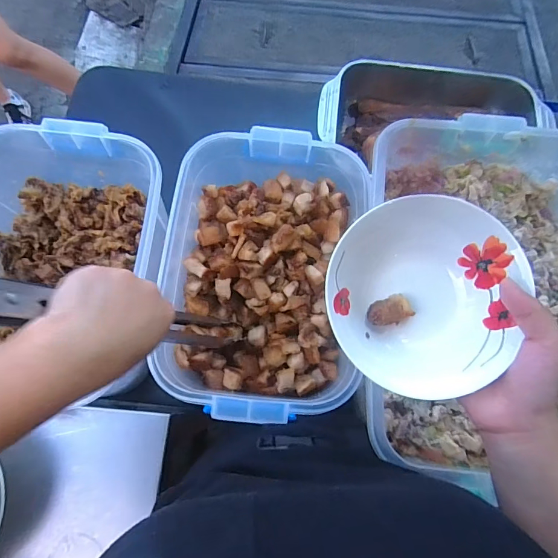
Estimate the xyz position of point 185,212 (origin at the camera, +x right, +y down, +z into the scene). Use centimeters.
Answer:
(-12.0, -8.6, 49.8)

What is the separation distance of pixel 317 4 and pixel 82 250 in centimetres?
186.9

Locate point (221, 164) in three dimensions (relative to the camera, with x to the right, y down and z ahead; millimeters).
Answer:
(-79, -158, 538)

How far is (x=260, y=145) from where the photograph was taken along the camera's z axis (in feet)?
1.67

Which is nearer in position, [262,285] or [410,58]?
[262,285]

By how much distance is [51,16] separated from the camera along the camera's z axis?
1844 mm

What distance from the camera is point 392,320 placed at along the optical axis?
0.31 meters

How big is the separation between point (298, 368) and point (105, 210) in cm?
36.5

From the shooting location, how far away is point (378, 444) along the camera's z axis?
0.36 m

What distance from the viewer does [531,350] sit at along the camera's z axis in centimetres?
26.1

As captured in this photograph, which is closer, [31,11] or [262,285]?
[262,285]

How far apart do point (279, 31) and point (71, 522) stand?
195.2cm

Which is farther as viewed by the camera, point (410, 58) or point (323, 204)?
point (410, 58)

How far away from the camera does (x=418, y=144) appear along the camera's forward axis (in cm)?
49.7

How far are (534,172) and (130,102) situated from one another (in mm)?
702

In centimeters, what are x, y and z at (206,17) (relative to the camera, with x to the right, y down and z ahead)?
(-32.9, -119.4, 177.3)

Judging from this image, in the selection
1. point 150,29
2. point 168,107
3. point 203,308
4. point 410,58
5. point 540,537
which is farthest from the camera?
point 150,29

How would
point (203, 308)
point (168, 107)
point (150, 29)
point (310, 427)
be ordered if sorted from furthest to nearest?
point (150, 29), point (168, 107), point (203, 308), point (310, 427)

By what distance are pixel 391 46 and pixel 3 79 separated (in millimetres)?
1646

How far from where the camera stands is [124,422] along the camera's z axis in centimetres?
43.6

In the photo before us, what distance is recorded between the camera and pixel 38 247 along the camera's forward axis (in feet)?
1.79

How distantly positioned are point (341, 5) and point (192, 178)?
1.86m

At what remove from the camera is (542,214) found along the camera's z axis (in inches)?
20.71
